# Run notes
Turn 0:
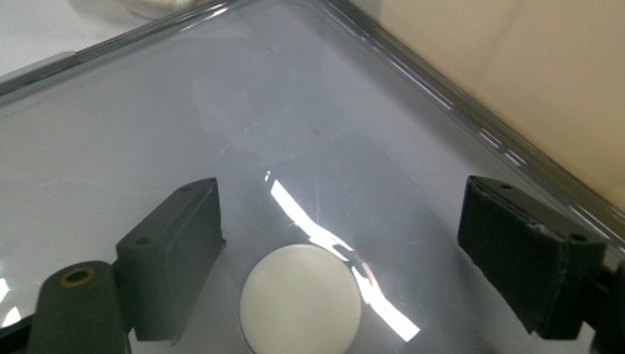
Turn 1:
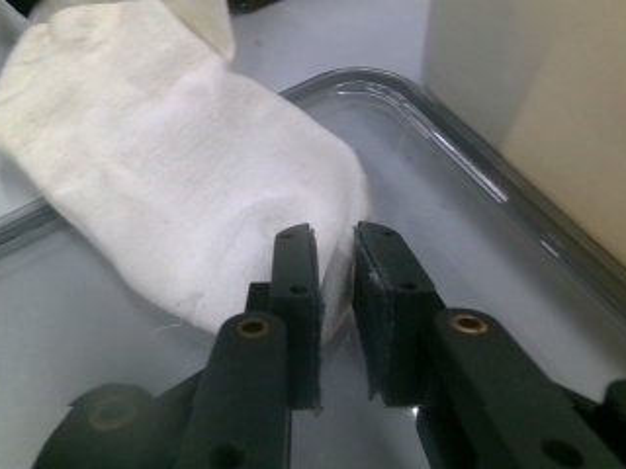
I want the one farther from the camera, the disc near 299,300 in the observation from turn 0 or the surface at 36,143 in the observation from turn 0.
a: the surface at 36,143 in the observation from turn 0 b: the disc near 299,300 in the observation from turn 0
a

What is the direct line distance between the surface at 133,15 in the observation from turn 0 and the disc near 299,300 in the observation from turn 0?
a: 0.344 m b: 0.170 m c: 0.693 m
b

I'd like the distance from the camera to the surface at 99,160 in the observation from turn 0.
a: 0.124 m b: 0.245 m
a

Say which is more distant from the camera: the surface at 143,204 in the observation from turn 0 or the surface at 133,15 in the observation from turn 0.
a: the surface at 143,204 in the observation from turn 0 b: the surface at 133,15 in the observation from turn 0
b

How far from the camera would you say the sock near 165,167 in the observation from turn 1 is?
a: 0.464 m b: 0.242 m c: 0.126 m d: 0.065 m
c

